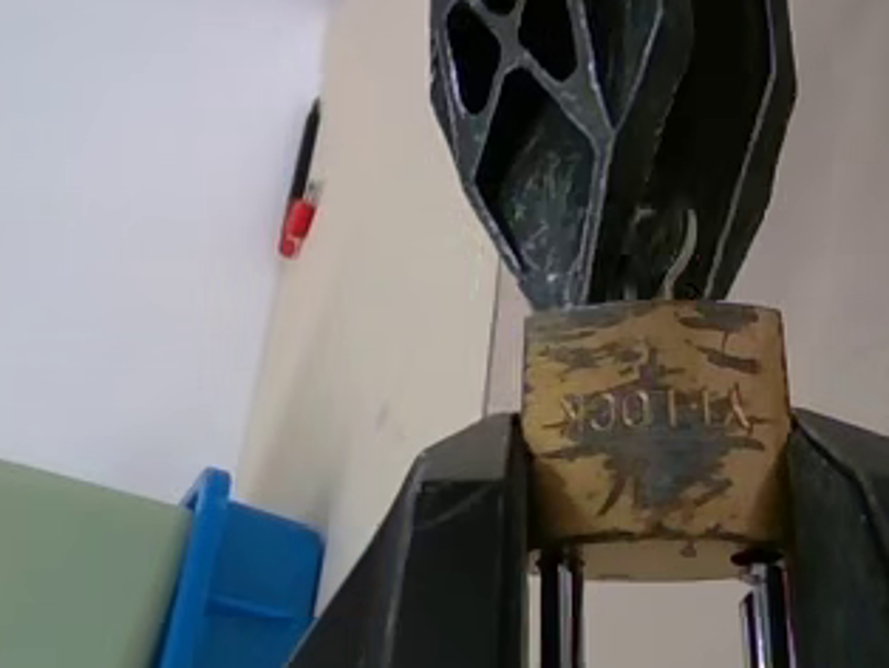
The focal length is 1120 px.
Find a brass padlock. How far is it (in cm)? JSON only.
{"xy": [658, 420], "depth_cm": 9.2}
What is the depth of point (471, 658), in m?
0.065
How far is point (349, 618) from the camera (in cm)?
7.1
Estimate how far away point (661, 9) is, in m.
0.096
